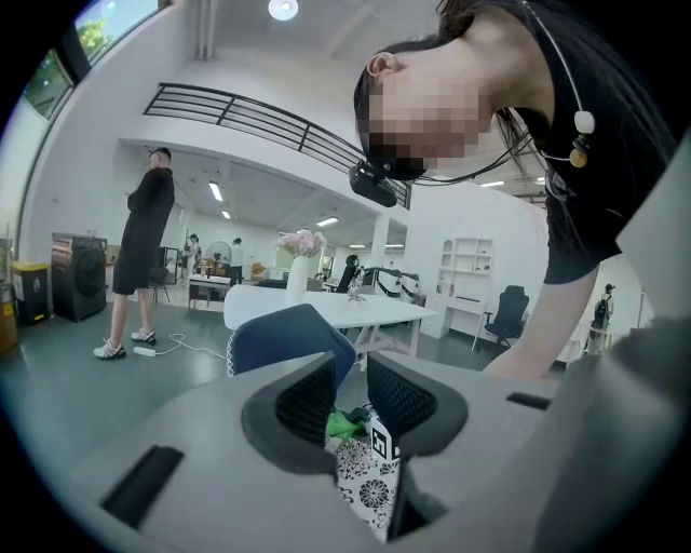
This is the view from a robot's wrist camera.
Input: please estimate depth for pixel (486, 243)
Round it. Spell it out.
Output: Eight feet
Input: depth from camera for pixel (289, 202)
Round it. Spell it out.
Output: Thirteen feet
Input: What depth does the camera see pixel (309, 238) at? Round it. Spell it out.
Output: Two feet
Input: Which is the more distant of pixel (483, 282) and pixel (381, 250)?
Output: Pixel (381, 250)
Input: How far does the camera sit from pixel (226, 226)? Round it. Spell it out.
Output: Seventeen feet
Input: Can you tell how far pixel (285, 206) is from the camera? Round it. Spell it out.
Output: Fourteen feet
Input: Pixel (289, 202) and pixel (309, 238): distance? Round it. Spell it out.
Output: Thirteen feet
